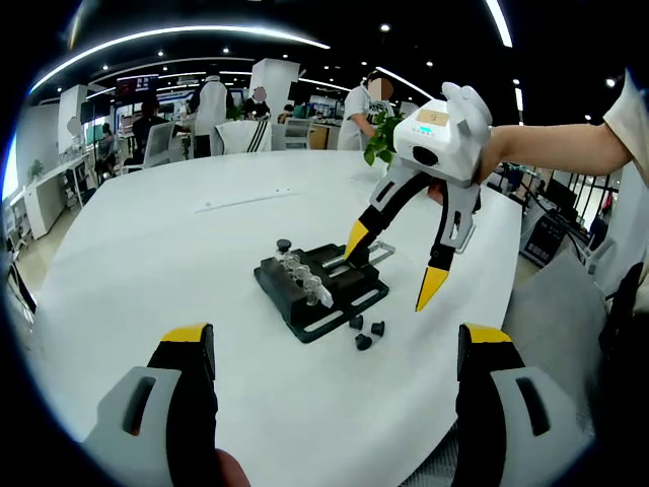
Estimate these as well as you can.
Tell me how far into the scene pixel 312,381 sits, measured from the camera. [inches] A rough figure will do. Estimated at 7 in.
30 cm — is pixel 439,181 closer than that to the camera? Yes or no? Yes
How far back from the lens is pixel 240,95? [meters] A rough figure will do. I'd say 4.08 m.
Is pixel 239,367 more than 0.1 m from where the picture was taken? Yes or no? Yes
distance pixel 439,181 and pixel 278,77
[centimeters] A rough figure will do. About 496 cm.
